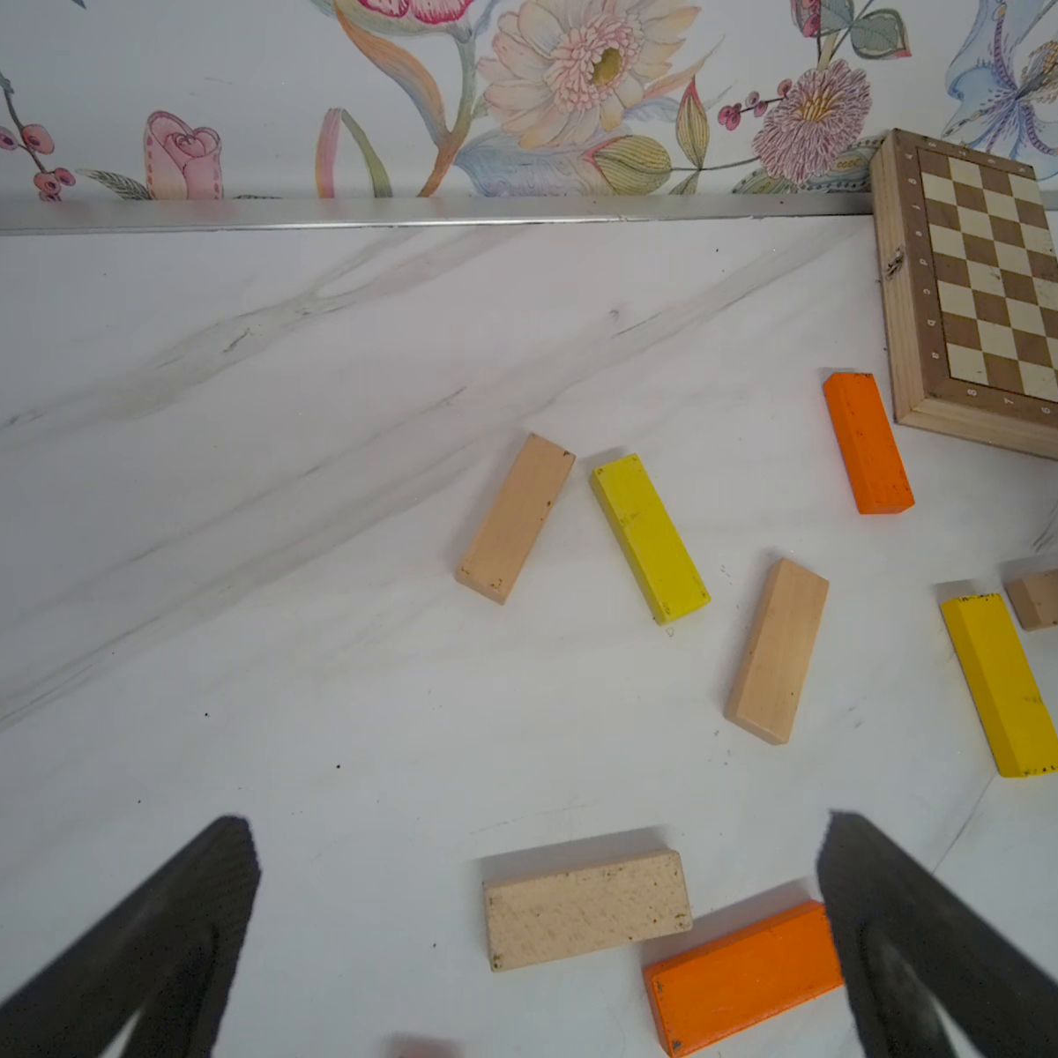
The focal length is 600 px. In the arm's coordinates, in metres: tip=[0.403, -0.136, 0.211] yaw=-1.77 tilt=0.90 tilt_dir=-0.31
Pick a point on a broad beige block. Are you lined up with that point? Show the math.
Broad beige block: at (552, 916)
Spot straight below the gripper: (483, 821)
Error right in the image ≈ 0.029 m
Error up in the image ≈ -0.034 m
Image right, in the arm's axes = (cos(yaw), sin(yaw)) = (cos(-1.77), sin(-1.77)) = (-0.198, -0.980)
Image up, in the arm's axes = (-sin(yaw), cos(yaw)) = (0.980, -0.198)
Move = error right × image right + error up × image up = 0.029 × (-0.198, -0.980) + (-0.034) × (0.980, -0.198) = (-0.039, -0.022) m
Goal = tip + move = (0.403, -0.136) + (-0.039, -0.022) = (0.364, -0.158) m
Length of the move = √((-0.039)² + (-0.022)²) = 0.045 m
Lined up (within 0.02 m)? 0.045 ≥ 0.02, so no
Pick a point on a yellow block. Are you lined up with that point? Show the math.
Yellow block: at (1028, 751)
Spot straight below the gripper: (483, 821)
Error right in the image ≈ 0.278 m
Error up in the image ≈ 0.028 m
Image right, in the arm's axes = (cos(yaw), sin(yaw)) = (cos(-1.77), sin(-1.77)) = (-0.198, -0.980)
Image up, in the arm's axes = (-sin(yaw), cos(yaw)) = (0.980, -0.198)
Move = error right × image right + error up × image up = 0.278 × (-0.198, -0.980) + 0.028 × (0.980, -0.198) = (-0.028, -0.278) m
Goal = tip + move = (0.403, -0.136) + (-0.028, -0.278) = (0.375, -0.414) m
Length of the move = √((-0.028)² + (-0.278)²) = 0.279 m
Lined up (within 0.02 m)? 0.279 ≥ 0.02, so no
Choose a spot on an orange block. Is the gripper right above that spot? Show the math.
Orange block: at (852, 391)
Spot straight below the gripper: (483, 821)
Error right in the image ≈ 0.226 m
Error up in the image ≈ 0.230 m
Image right, in the arm's axes = (cos(yaw), sin(yaw)) = (cos(-1.77), sin(-1.77)) = (-0.198, -0.980)
Image up, in the arm's axes = (-sin(yaw), cos(yaw)) = (0.980, -0.198)
Move = error right × image right + error up × image up = 0.226 × (-0.198, -0.980) + 0.230 × (0.980, -0.198) = (0.181, -0.267) m
Goal = tip + move = (0.403, -0.136) + (0.181, -0.267) = (0.584, -0.403) m
Length of the move = √(0.181² + (-0.267)²) = 0.323 m
Lined up (within 0.02 m)? 0.323 ≥ 0.02, so no
